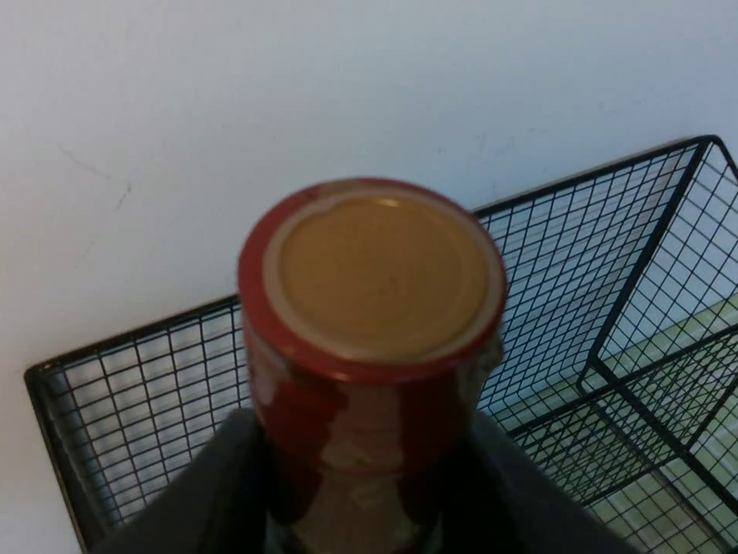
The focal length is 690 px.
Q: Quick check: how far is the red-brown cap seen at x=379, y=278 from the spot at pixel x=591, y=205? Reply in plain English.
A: approx 0.321 metres
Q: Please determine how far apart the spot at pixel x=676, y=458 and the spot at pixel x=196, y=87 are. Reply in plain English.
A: Roughly 0.469 metres.
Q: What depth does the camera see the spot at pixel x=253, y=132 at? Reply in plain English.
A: I'd say 0.224 metres.
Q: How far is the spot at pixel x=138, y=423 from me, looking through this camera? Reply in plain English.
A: The spot at pixel x=138, y=423 sits about 0.302 metres away.
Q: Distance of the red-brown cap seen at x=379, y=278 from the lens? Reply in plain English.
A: Somewhere near 0.080 metres.
